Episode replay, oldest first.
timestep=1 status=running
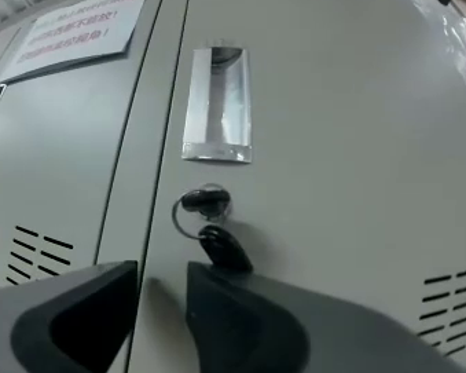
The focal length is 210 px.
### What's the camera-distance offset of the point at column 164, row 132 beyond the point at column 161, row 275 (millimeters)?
21 mm, approximately.

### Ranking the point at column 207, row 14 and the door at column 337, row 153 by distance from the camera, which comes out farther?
the point at column 207, row 14

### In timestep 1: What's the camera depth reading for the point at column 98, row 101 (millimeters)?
The point at column 98, row 101 sits about 133 mm away.

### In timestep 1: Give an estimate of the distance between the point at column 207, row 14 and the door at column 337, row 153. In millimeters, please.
Roughly 166 mm.

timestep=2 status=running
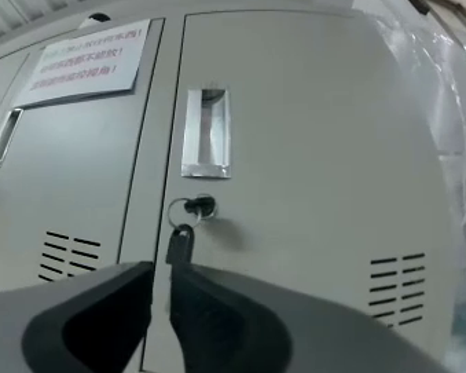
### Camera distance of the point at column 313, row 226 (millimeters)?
Roughly 171 mm.

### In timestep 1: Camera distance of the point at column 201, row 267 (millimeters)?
The camera is 103 mm from the point at column 201, row 267.

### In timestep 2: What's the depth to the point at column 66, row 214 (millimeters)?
That's 154 mm.

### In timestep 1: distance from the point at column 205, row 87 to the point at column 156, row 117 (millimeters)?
42 mm

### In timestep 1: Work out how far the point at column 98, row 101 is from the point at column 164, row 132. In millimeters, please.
~70 mm

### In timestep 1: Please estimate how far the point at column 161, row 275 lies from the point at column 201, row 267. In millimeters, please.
~25 mm

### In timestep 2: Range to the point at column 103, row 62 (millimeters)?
Maybe 208 mm.

